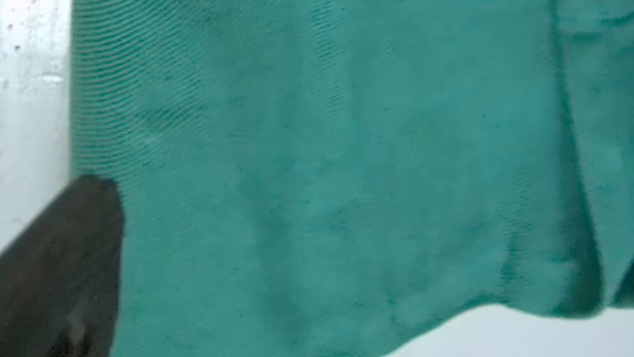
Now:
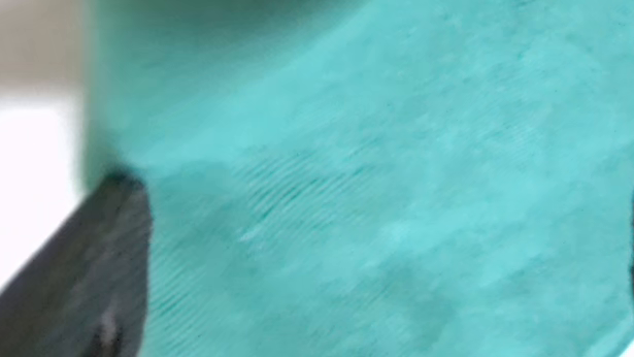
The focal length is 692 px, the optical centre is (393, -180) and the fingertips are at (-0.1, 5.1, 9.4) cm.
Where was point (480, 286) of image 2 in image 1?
[308, 214]
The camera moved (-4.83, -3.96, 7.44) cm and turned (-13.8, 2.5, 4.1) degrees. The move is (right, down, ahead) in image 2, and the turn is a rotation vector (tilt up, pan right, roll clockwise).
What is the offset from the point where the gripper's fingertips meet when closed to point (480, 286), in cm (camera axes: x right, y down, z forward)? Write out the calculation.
Match in image 1: (308, 214)
Lens distortion: small
With the camera's turn undone = (308, 214) rotated by (13.8, -2.5, -4.1) degrees = (307, 23)
Disparity in y = 23 - 286 = -263 px
Pixels from centre = 23 - (-180) = 203 px
Depth = (focal length × move down - pixels from centre × move ahead) / disparity = (692 × (-3.96) - 203 × 7.44) / (-263) = (-2740.32 - 1510.32) / (-263) = -4250.64 / (-263) = 16.2 cm
Right of the camera ≈ 2.1 cm
Down from the camera ≈ 10.2 cm
From the fingertips = (right, down, depth) - fingertips = (2.1, 10.2, 16.2) - (-0.1, 5.1, 9.4) = (2.2, 5.1, 6.8) cm
Would closing now pinch that exact spot? no
